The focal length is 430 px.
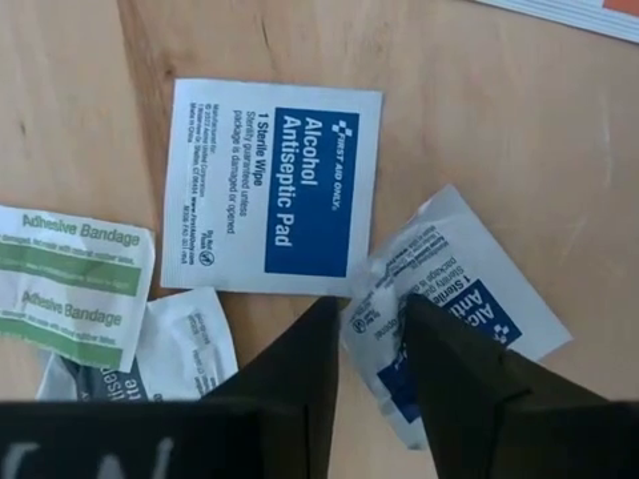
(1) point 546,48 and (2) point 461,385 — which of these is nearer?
(2) point 461,385

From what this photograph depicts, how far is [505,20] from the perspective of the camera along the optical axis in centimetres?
9.6

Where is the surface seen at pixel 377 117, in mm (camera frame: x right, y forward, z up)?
(14, 101, 29)

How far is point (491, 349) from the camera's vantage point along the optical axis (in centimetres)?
7.3

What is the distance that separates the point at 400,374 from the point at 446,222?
0.132 feet

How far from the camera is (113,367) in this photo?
111mm

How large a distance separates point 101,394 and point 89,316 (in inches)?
0.84

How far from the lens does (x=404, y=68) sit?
0.099 m

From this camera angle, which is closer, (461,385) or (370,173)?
(461,385)

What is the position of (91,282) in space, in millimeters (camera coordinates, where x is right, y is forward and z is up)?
(-57, 110, -11)

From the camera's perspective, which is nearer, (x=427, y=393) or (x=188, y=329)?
(x=427, y=393)

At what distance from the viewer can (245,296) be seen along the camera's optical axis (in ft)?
0.356

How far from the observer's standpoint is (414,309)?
0.097 metres

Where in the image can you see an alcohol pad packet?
[473, 319]

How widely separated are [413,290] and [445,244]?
0.045ft

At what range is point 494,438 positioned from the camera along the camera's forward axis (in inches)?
2.33

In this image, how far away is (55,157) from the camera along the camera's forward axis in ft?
0.351

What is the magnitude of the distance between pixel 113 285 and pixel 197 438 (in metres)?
0.087
